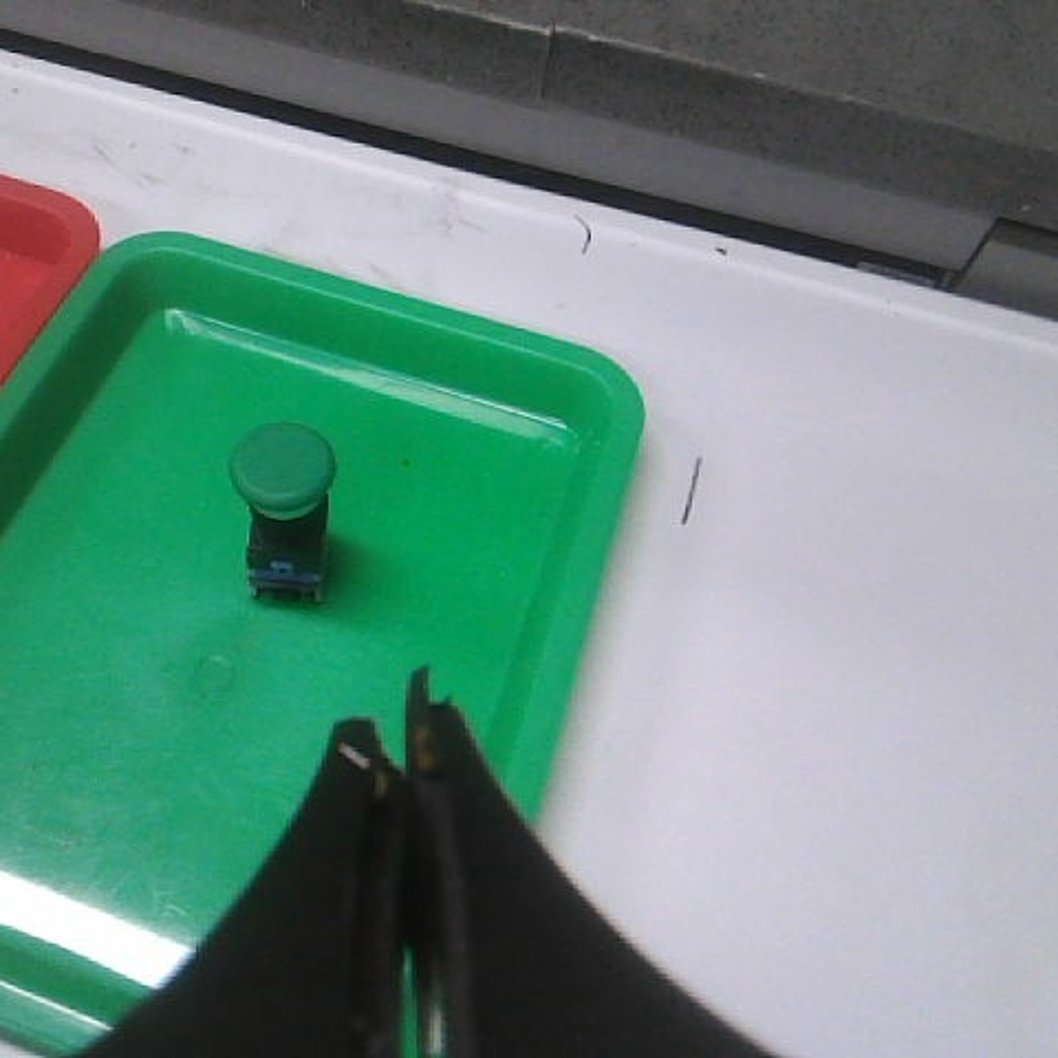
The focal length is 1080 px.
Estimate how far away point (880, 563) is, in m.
0.46
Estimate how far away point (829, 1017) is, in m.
0.36
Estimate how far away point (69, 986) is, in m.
0.34
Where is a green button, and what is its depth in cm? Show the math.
Position in the image: (283, 461)
Endpoints: (249, 502), (319, 432)
Span in pixels = √((319 − 249)² + (502 − 432)²) = 99 px
Real span ≈ 3.7 cm
Distance = focal length × real span ÷ span in pixels = 1080 × 3.7 ÷ 99 = 40.4 cm
